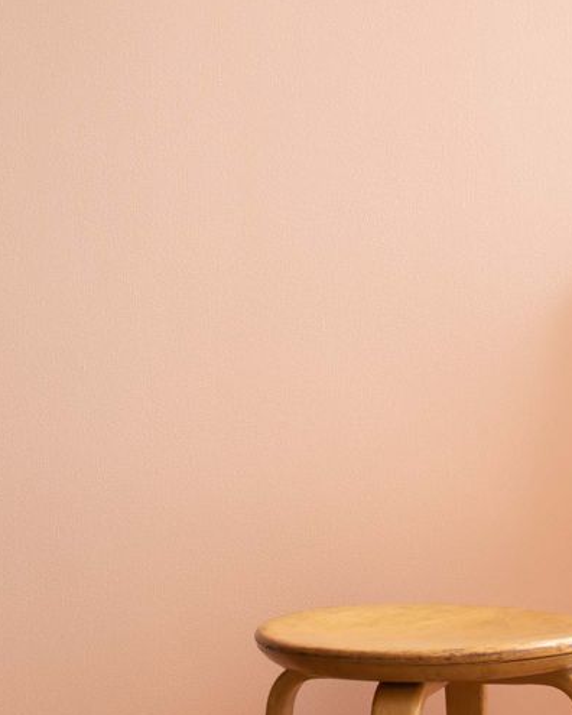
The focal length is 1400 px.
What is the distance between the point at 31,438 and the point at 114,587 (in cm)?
24

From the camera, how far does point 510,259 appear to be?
1961mm

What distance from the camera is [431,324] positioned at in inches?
77.2

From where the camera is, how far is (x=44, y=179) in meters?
1.98

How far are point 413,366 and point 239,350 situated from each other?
25 centimetres

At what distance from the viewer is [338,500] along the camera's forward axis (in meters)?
1.95

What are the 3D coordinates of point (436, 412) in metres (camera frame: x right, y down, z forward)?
(0.21, 0.08, 1.96)

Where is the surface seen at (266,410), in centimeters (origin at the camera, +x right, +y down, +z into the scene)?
(-3, 7, 196)

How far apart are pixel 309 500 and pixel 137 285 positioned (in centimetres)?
38

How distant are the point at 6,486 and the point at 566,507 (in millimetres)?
785

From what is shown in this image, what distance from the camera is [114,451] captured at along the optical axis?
6.43ft

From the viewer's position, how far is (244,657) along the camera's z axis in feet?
6.36

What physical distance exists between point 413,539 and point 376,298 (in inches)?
13.4

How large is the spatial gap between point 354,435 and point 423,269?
252 millimetres

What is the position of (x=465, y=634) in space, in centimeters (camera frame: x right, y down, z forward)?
(20, 31, 156)

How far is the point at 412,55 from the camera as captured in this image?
1.98 metres

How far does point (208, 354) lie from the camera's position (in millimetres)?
1961

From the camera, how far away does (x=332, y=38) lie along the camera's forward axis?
1976 millimetres
